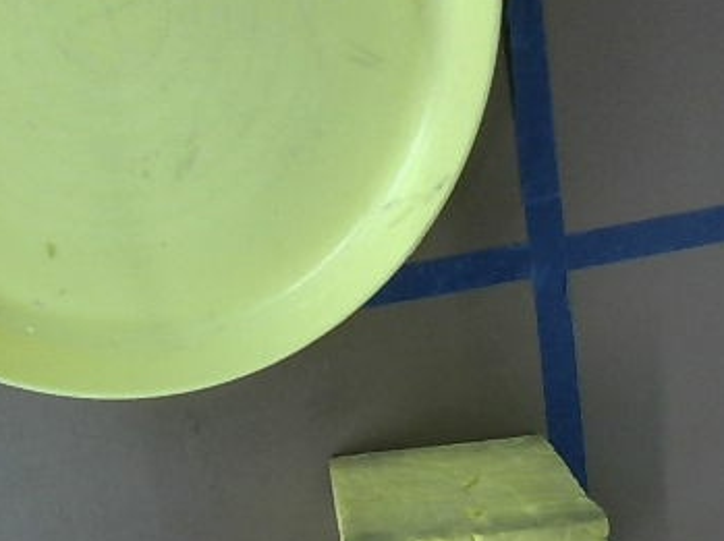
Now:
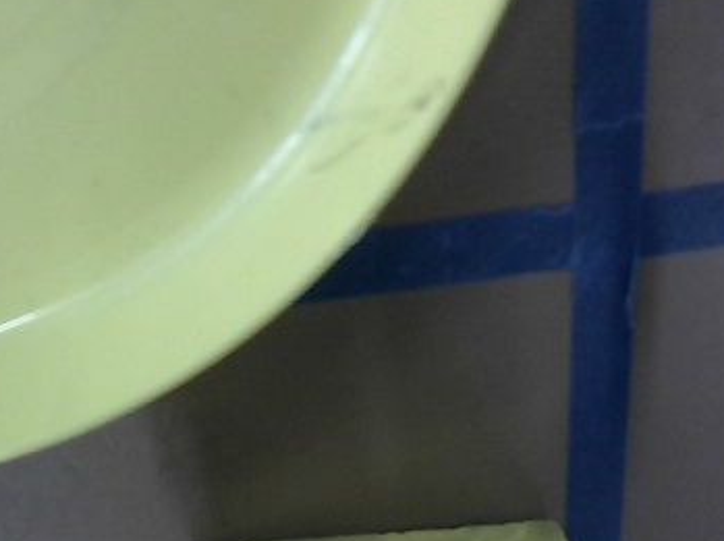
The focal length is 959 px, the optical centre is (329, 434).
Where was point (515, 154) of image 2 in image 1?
[493, 218]
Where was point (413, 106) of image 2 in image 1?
[436, 189]
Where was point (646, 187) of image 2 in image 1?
[567, 231]
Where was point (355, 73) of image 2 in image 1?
[406, 178]
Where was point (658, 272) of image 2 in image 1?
[580, 278]
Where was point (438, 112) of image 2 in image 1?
[447, 191]
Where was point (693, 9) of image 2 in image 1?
[577, 138]
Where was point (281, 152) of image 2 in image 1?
[371, 219]
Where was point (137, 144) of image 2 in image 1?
[299, 221]
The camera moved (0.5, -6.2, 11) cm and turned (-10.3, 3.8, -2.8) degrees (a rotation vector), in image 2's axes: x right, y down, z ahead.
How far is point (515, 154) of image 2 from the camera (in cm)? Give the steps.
Match in image 1: (493, 218)
Lens distortion: small
With the camera's turn undone = (493, 218) rotated by (10.3, -3.8, 2.8) degrees = (451, 38)
Disparity in y = 38 - 154 = -116 px
Pixels from centre = 38 - 434 = -396 px
Depth = (focal length * move down - pixels from centre * move ahead) / disparity = (959 * (-6.2) - (-396) * 11) / (-116) = (-5945.8 - (-4356)) / (-116) = -1589.8 / (-116) = 13.7 cm
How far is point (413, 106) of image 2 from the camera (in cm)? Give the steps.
Match in image 1: (436, 189)
Lens distortion: small
With the camera's turn undone = (436, 189) rotated by (10.3, -3.8, 2.8) degrees = (394, 1)
Disparity in y = 1 - 106 = -105 px
Pixels from centre = 1 - 434 = -433 px
Depth = (focal length * move down - pixels from centre * move ahead) / disparity = (959 * (-6.2) - (-433) * 11) / (-105) = (-5945.8 - (-4763)) / (-105) = -1182.8 / (-105) = 11.3 cm
